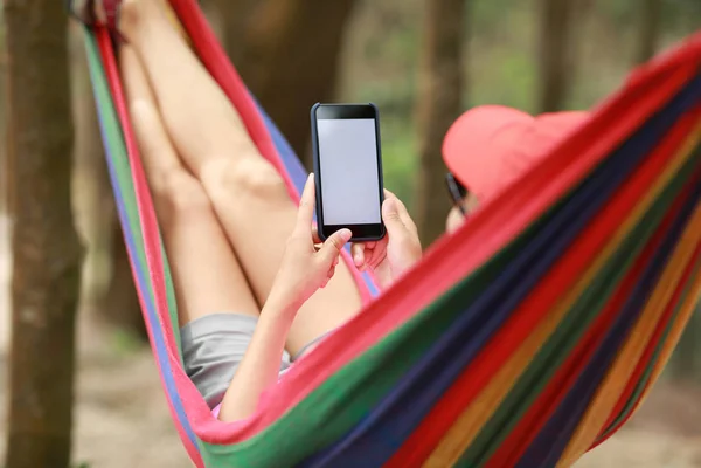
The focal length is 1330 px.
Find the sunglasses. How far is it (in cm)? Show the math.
Position in the image: (456, 192)
Opposite edges: (449, 172), (465, 215)
Size in pixels = sqrt((465 - 449)**2 + (215 - 172)**2) = 46 px
Real size ~ 5.8 cm
Distance from the camera = focal length * real size / size in pixels = 1330 * 5.8 / 46 = 167.7 cm
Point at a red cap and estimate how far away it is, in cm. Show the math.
Position in the image: (501, 144)
Opposite edges: (445, 164), (588, 114)
Size in pixels = sqrt((588 - 445)**2 + (164 - 114)**2) = 151 px
Real size ~ 17.9 cm
Distance from the camera = focal length * real size / size in pixels = 1330 * 17.9 / 151 = 157.7 cm
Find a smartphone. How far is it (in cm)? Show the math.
Position in the image: (348, 170)
Opposite edges: (342, 104), (354, 241)
Size in pixels = sqrt((354 - 342)**2 + (241 - 104)**2) = 138 px
Real size ~ 15.4 cm
Distance from the camera = focal length * real size / size in pixels = 1330 * 15.4 / 138 = 148.4 cm
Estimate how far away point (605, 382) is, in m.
1.36
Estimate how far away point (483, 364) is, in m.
1.28
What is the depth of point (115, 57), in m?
1.88
